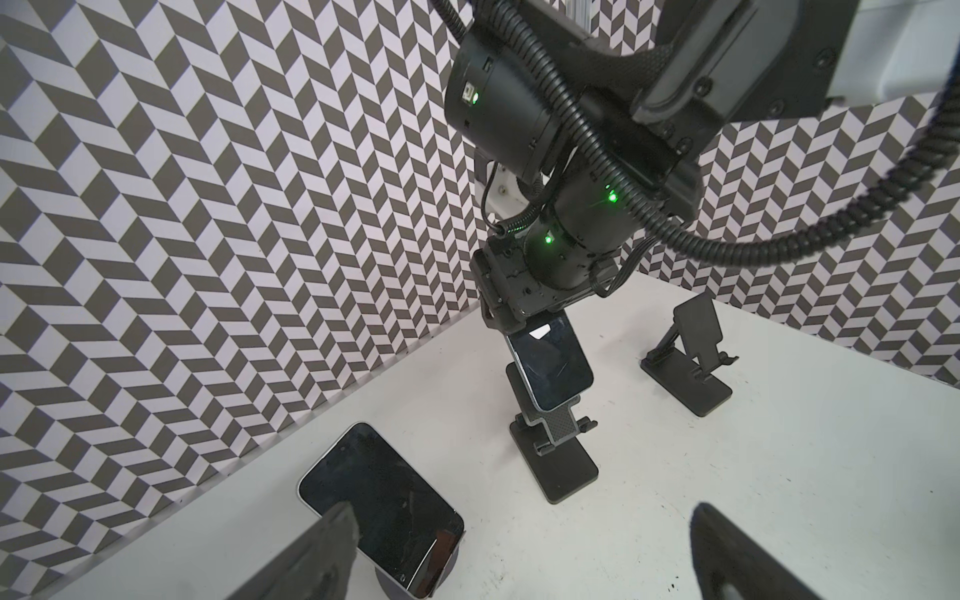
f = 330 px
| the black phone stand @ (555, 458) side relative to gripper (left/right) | right |
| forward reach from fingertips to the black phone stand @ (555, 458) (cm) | 23.3 |
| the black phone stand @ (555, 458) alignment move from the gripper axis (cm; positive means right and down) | [5.6, 23.5] |
